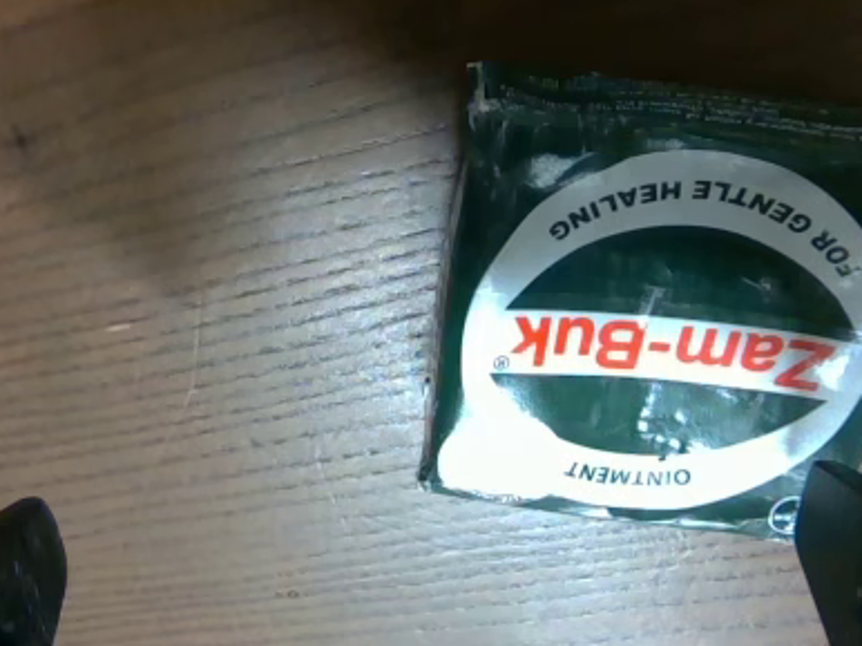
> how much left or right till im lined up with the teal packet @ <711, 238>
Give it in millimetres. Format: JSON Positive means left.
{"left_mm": -38}
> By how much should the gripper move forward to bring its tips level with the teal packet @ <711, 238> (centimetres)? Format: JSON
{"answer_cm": 1.3}
